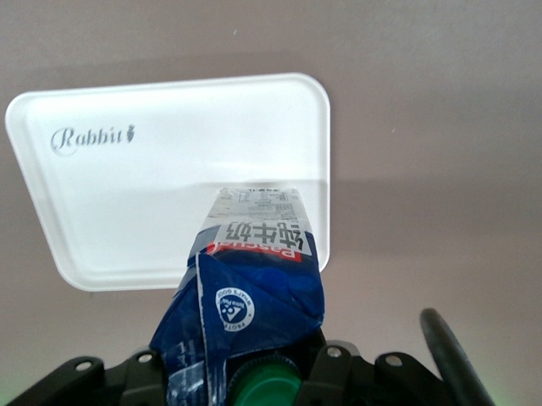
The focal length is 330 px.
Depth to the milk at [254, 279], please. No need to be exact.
14 centimetres
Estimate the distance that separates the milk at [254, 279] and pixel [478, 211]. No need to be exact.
32 centimetres
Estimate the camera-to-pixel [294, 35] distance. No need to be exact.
29 centimetres
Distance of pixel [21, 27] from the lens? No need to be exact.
29 centimetres
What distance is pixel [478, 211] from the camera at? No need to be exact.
36 centimetres
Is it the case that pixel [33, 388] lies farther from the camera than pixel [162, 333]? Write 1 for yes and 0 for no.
0
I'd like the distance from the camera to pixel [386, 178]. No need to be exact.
34 centimetres
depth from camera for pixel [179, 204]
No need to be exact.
35 centimetres
